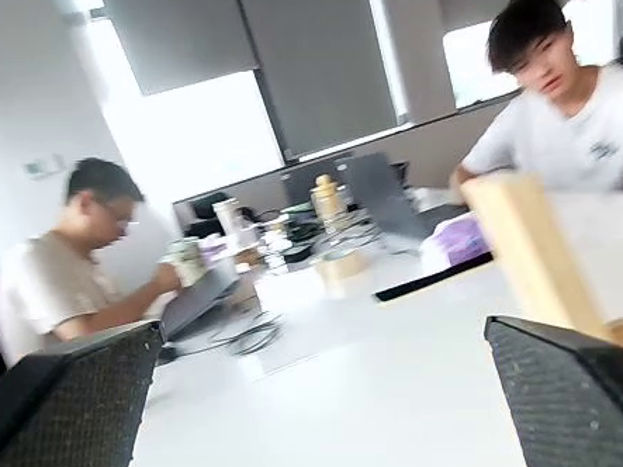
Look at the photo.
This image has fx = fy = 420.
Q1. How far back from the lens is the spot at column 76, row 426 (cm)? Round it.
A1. The range from the camera to the spot at column 76, row 426 is 6 cm.

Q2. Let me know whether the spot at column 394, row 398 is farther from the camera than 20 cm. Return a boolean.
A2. True

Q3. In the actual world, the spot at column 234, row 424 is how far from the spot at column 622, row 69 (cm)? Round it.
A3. The spot at column 234, row 424 and the spot at column 622, row 69 sit about 117 cm from each other.

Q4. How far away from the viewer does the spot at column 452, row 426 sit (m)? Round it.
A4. The spot at column 452, row 426 sits 0.37 m from the camera.

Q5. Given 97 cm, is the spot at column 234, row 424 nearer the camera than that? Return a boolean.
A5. True

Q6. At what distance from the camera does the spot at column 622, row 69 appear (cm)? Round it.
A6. Looking through the camera, the spot at column 622, row 69 is about 107 cm away.

